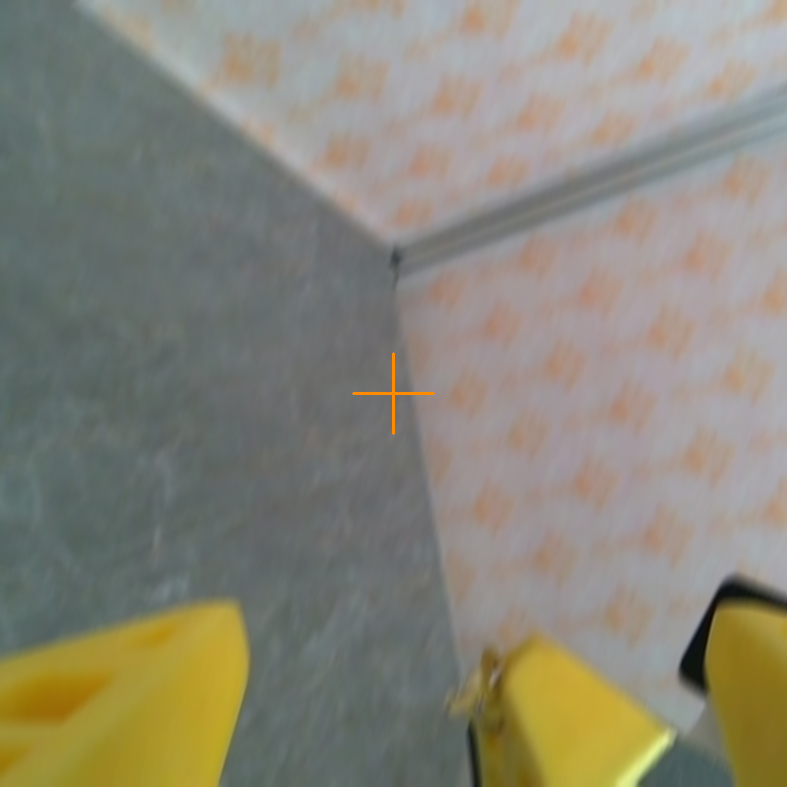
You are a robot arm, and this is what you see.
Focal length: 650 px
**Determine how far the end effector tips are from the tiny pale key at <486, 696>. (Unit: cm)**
7.5

